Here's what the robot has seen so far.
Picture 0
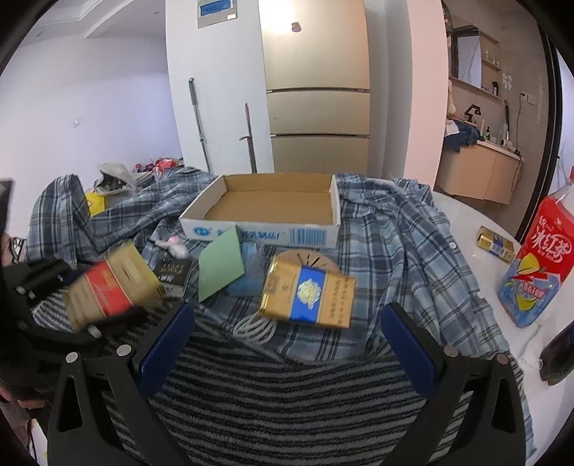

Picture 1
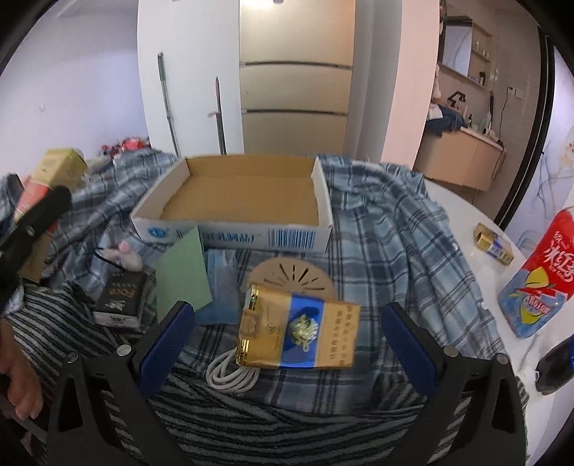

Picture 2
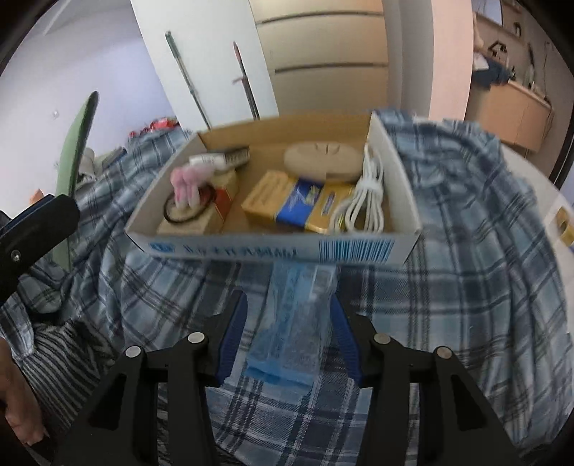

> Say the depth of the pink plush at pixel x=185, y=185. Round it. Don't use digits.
eighteen centimetres
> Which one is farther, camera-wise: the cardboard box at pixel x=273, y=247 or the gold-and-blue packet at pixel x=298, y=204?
the gold-and-blue packet
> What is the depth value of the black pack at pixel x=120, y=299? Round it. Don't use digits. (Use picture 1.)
fifteen centimetres
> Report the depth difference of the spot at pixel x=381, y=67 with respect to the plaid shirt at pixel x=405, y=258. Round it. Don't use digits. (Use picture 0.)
eighty-four centimetres
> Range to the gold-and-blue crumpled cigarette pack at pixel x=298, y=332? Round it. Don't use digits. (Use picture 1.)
fourteen centimetres
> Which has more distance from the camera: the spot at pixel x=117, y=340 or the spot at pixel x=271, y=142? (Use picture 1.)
the spot at pixel x=271, y=142
